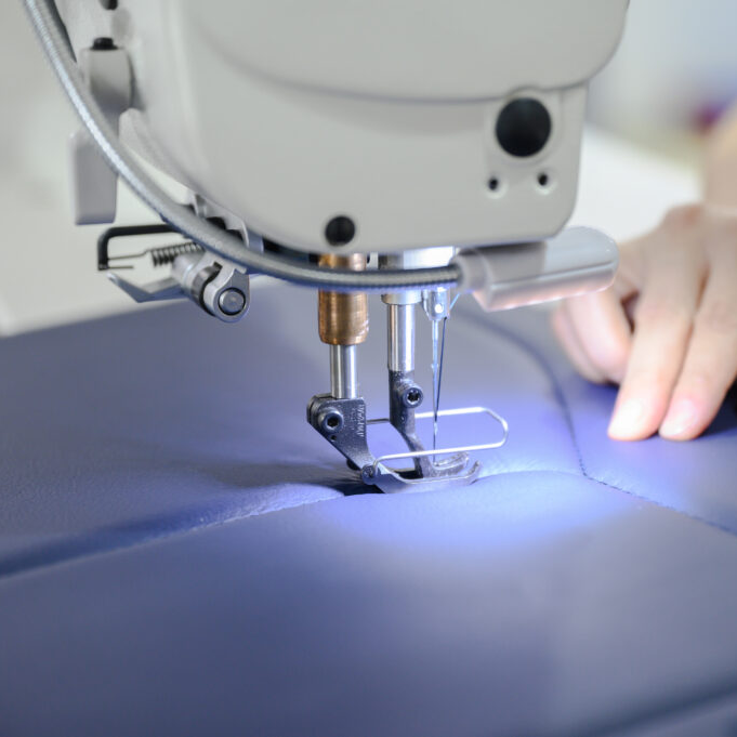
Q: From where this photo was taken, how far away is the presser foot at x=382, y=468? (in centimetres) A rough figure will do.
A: approx. 35 cm
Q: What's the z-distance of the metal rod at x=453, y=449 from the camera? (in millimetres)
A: approx. 355 mm
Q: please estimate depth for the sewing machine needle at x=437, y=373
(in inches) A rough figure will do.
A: approx. 14 in
